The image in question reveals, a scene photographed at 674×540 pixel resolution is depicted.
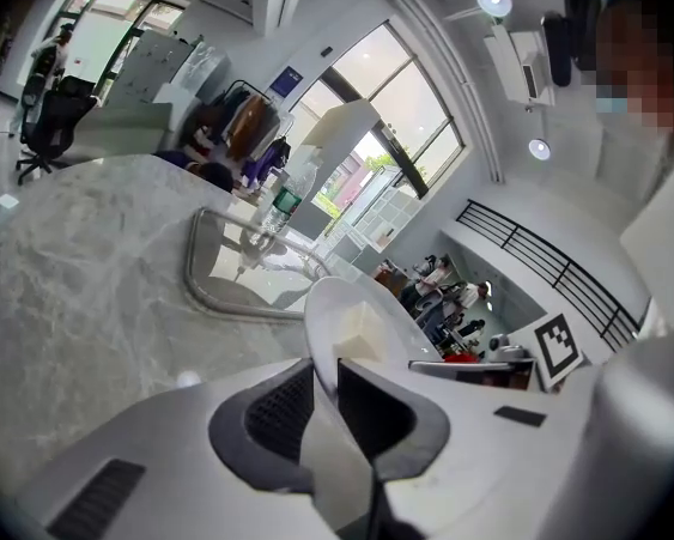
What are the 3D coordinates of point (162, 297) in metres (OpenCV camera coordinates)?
(-0.178, 0.029, 0.136)

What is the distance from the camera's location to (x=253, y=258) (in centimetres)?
31.1

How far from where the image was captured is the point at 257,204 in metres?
2.397

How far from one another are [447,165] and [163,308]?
5599 mm

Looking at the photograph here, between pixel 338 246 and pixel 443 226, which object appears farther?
pixel 443 226

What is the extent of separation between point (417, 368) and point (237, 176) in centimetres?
305.4

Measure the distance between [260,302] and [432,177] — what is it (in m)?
5.254

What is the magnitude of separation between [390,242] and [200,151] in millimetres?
3241

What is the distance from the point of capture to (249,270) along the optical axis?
27.9 centimetres

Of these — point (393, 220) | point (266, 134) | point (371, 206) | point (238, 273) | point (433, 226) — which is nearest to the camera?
point (238, 273)

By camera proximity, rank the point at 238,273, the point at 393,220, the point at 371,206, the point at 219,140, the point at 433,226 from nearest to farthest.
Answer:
1. the point at 238,273
2. the point at 219,140
3. the point at 393,220
4. the point at 371,206
5. the point at 433,226

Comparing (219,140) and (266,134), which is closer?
(219,140)

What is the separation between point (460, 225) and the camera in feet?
14.121

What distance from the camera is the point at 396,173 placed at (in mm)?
3618

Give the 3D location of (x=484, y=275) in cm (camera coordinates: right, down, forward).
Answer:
(440.0, 19.0, 459.7)

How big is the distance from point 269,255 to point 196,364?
0.879ft

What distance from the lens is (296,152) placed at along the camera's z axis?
84.56 inches

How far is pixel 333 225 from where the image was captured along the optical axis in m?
4.358

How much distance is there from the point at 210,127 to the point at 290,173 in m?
1.248

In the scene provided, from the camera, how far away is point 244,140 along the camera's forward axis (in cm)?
194.8

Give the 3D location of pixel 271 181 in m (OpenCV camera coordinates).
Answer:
(-1.067, -1.464, 2.650)

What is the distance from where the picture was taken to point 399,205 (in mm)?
3152

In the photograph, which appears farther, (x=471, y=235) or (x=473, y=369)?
(x=471, y=235)
